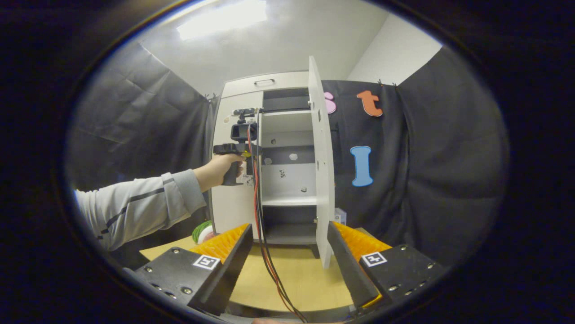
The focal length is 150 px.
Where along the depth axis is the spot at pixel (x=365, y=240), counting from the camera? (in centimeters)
9 centimeters
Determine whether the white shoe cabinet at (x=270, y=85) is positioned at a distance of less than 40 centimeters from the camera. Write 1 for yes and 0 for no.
0
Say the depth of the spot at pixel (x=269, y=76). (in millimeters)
587 millimeters
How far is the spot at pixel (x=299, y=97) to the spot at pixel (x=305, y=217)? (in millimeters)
754 millimeters
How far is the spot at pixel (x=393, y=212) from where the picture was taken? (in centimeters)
70 centimeters
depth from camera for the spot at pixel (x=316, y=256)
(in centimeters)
52 centimeters
